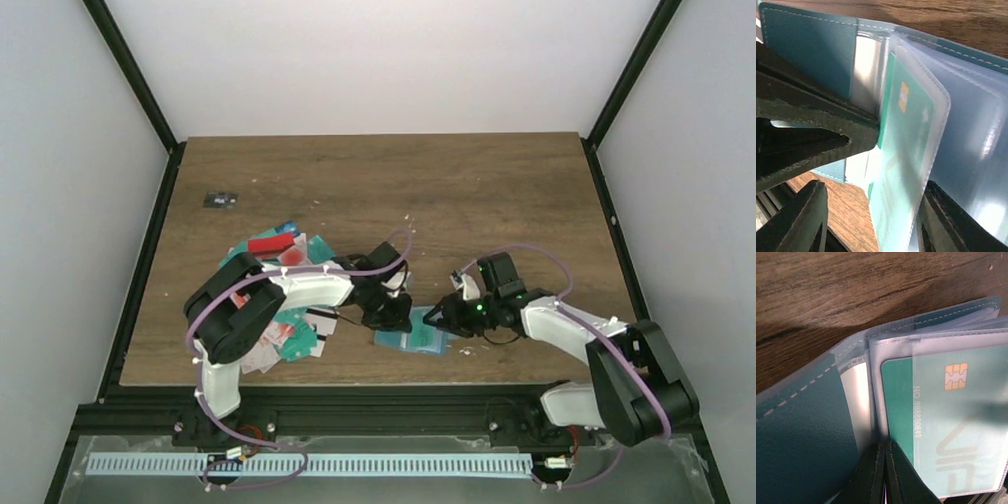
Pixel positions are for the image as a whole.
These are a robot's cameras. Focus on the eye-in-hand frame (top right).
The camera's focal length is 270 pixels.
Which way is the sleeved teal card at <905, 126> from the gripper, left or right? right
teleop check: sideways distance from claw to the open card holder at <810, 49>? left: 1.3 inches
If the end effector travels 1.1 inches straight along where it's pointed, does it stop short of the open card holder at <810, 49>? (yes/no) yes
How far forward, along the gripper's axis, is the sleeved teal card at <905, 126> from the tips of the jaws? 0.6 inches
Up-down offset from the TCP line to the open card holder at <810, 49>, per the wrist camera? up: 1.4 inches
